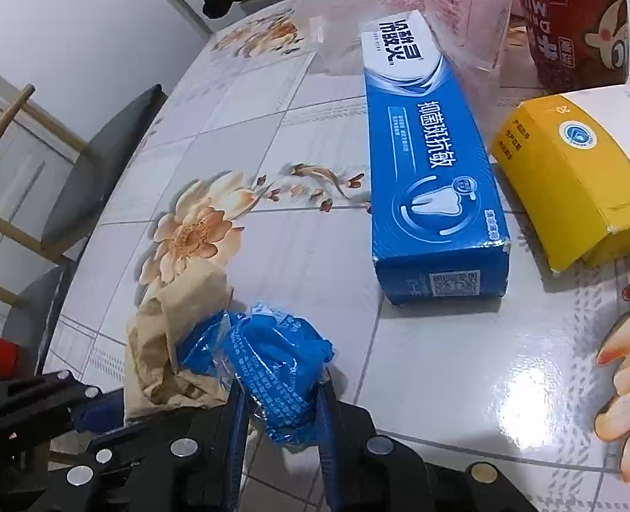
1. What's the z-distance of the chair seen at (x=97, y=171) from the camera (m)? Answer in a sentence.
In this image, the depth of the chair seen at (x=97, y=171) is roughly 0.618 m.
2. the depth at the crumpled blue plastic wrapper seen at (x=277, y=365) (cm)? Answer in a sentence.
Seen from the camera, the crumpled blue plastic wrapper seen at (x=277, y=365) lies at a depth of 10.0 cm.
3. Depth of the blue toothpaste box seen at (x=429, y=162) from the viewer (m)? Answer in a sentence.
The z-distance from the camera to the blue toothpaste box seen at (x=429, y=162) is 0.121 m.
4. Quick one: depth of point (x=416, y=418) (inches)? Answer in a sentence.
Measured from the camera, point (x=416, y=418) is 4.3 in away.
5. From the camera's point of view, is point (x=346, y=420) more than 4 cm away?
yes
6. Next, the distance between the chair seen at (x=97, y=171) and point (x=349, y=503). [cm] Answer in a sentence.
The distance from the chair seen at (x=97, y=171) to point (x=349, y=503) is 76.5 cm.
